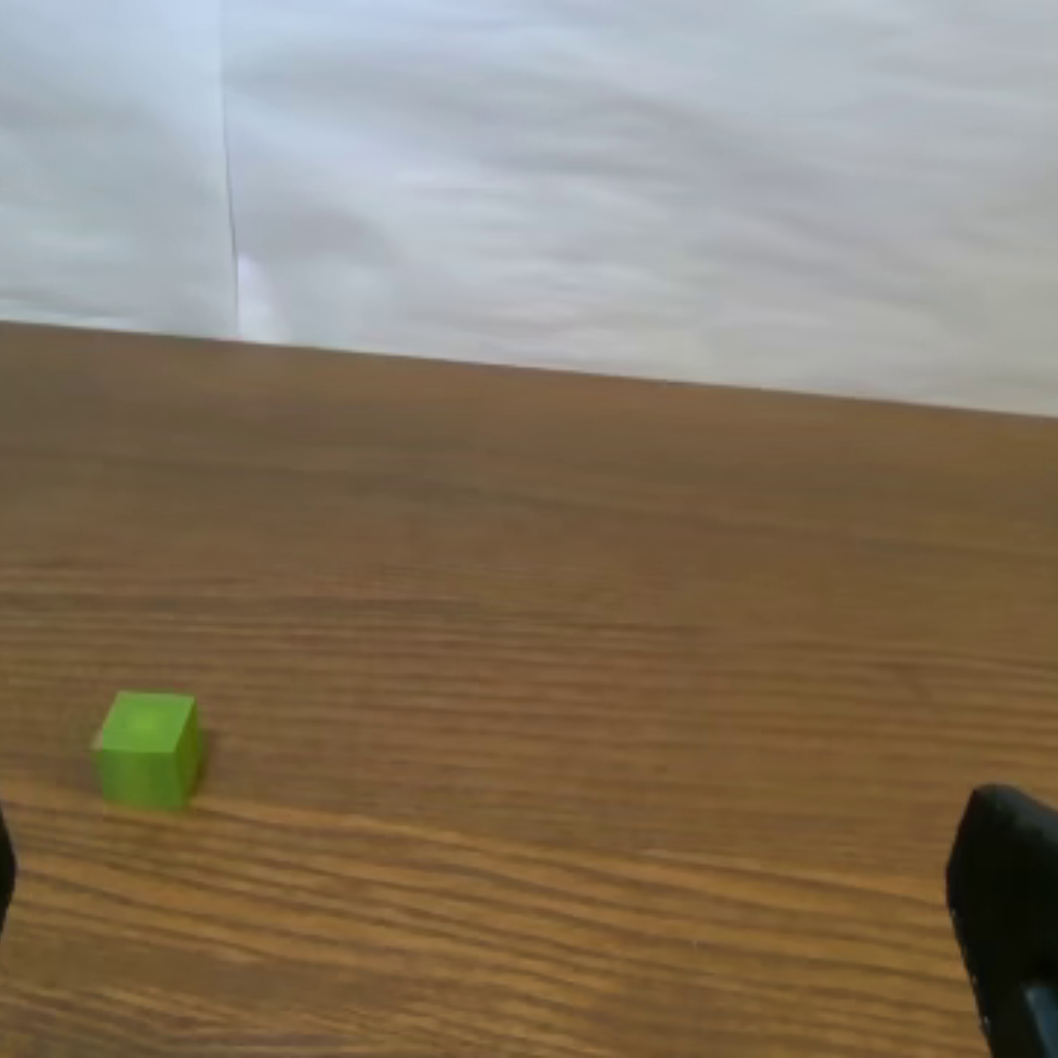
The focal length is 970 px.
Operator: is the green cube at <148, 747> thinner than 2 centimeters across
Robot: No.
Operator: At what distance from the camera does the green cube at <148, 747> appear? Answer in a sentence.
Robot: The distance from the camera to the green cube at <148, 747> comes out to 30.7 centimeters.
